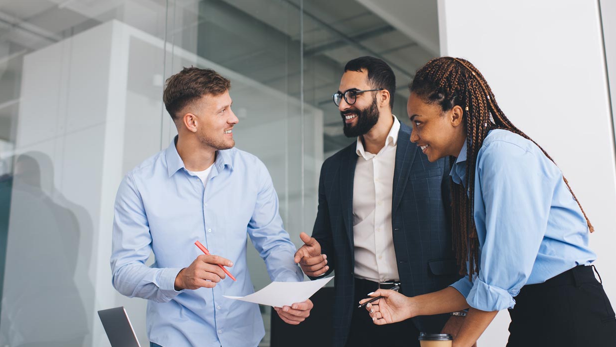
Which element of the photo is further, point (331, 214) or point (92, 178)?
point (92, 178)

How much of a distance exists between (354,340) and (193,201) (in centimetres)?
82

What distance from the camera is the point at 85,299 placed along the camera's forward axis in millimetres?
2858

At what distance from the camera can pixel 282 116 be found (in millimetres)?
4183

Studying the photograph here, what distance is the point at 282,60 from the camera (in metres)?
4.29

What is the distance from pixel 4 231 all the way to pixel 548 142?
8.46ft

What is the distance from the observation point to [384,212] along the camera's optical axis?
226 cm

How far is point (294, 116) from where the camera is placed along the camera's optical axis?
4302mm

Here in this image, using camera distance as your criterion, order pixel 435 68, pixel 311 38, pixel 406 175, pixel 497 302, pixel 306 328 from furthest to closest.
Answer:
1. pixel 311 38
2. pixel 306 328
3. pixel 406 175
4. pixel 435 68
5. pixel 497 302

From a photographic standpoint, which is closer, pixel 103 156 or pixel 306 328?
pixel 103 156

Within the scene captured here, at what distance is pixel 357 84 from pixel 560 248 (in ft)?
4.27

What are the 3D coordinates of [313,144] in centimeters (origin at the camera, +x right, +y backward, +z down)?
(5, -454, -23)

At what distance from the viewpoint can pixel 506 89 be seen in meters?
2.85

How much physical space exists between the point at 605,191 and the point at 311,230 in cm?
216

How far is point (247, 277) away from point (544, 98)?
5.47ft

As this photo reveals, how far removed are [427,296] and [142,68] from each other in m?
2.38

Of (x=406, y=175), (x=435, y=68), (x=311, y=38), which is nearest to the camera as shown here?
(x=435, y=68)

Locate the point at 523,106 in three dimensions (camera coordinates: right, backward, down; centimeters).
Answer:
(107, -278, -33)

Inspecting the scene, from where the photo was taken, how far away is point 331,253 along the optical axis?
242 cm

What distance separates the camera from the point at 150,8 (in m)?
3.37

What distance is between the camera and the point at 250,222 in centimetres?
228

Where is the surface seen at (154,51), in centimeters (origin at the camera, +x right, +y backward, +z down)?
(-90, -334, -71)

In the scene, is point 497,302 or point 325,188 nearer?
point 497,302
